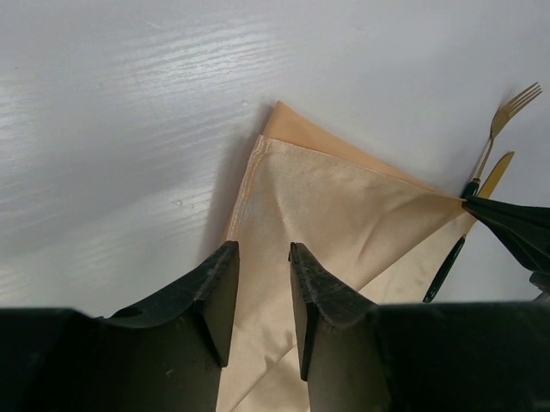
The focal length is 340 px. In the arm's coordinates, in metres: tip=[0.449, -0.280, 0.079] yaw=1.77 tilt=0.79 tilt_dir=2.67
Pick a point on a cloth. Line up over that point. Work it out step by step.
Cloth: at (381, 229)
Spot straight below the gripper: (211, 212)
Error right in the picture ≈ 0.148 m
Error up in the picture ≈ -0.041 m
Picture right, in the arm's axes = (cos(yaw), sin(yaw)) = (cos(1.77), sin(1.77)) = (-0.198, 0.980)
Picture up, in the arm's axes = (-sin(yaw), cos(yaw)) = (-0.980, -0.198)
Move = error right × picture right + error up × picture up = 0.148 × (-0.198, 0.980) + (-0.041) × (-0.980, -0.198) = (0.011, 0.153) m
Target = tip + move = (0.449, -0.280) + (0.011, 0.153) = (0.460, -0.127) m
Length of the move = √(0.011² + 0.153²) = 0.153 m
Lined up before the move (within 0.02 m)? 0.153 ≥ 0.02, so no
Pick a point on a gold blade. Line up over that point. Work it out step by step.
Gold blade: at (485, 190)
Spot straight below the gripper: (211, 212)
Error right in the picture ≈ 0.314 m
Error up in the picture ≈ -0.031 m, after correcting for the viewing angle (in raw pixels, the point is above the landing spot)
Picture right, in the arm's axes = (cos(yaw), sin(yaw)) = (cos(1.77), sin(1.77)) = (-0.198, 0.980)
Picture up, in the arm's axes = (-sin(yaw), cos(yaw)) = (-0.980, -0.198)
Move = error right × picture right + error up × picture up = 0.314 × (-0.198, 0.980) + (-0.031) × (-0.980, -0.198) = (-0.032, 0.314) m
Target = tip + move = (0.449, -0.280) + (-0.032, 0.314) = (0.417, 0.034) m
Length of the move = √((-0.032)² + 0.314²) = 0.316 m
Lined up before the move (within 0.02 m)? 0.316 ≥ 0.02, so no
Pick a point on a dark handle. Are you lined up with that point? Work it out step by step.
Dark handle: at (443, 270)
Spot straight below the gripper: (211, 212)
Error right in the picture ≈ 0.253 m
Error up in the picture ≈ -0.110 m
Picture right, in the arm's axes = (cos(yaw), sin(yaw)) = (cos(1.77), sin(1.77)) = (-0.198, 0.980)
Picture up, in the arm's axes = (-sin(yaw), cos(yaw)) = (-0.980, -0.198)
Move = error right × picture right + error up × picture up = 0.253 × (-0.198, 0.980) + (-0.110) × (-0.980, -0.198) = (0.058, 0.270) m
Target = tip + move = (0.449, -0.280) + (0.058, 0.270) = (0.507, -0.010) m
Length of the move = √(0.058² + 0.270²) = 0.276 m
Lined up (within 0.02 m)? 0.276 ≥ 0.02, so no
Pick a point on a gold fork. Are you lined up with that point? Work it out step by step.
Gold fork: at (512, 107)
Spot straight below the gripper: (211, 212)
Error right in the picture ≈ 0.324 m
Error up in the picture ≈ 0.057 m
Picture right, in the arm's axes = (cos(yaw), sin(yaw)) = (cos(1.77), sin(1.77)) = (-0.198, 0.980)
Picture up, in the arm's axes = (-sin(yaw), cos(yaw)) = (-0.980, -0.198)
Move = error right × picture right + error up × picture up = 0.324 × (-0.198, 0.980) + 0.057 × (-0.980, -0.198) = (-0.120, 0.306) m
Target = tip + move = (0.449, -0.280) + (-0.120, 0.306) = (0.329, 0.026) m
Length of the move = √((-0.120)² + 0.306²) = 0.329 m
Lined up (within 0.02 m)? 0.329 ≥ 0.02, so no
